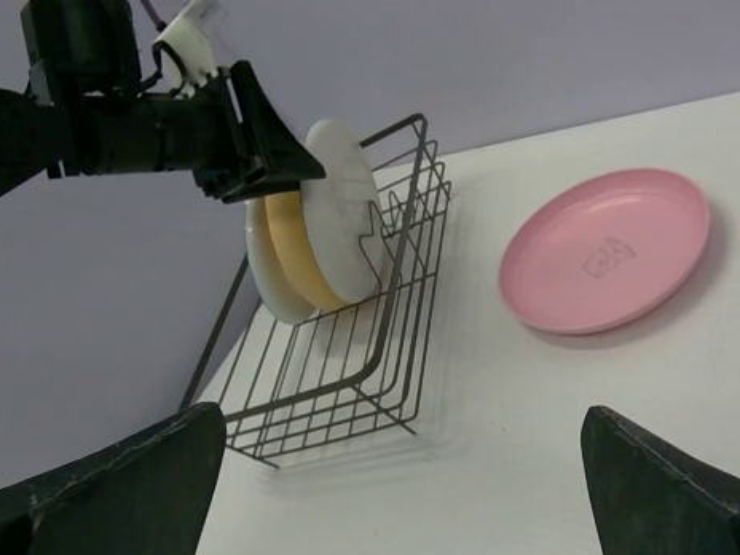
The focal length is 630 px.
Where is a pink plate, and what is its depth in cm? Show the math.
Position in the image: (613, 244)
Opposite edges: (504, 302), (706, 201)
Apparent span = √((706 - 504)² + (302 - 201)²) = 226 px
True span ≈ 19.7 cm
Distance from the camera = focal length · true span / apparent span = 630 · 19.7 / 226 = 54.9 cm
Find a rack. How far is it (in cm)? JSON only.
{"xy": [291, 375], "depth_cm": 76.1}
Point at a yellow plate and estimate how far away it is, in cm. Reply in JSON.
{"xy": [284, 209], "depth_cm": 63.1}
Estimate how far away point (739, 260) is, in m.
0.504
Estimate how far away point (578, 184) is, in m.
0.637
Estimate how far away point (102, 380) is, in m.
0.807
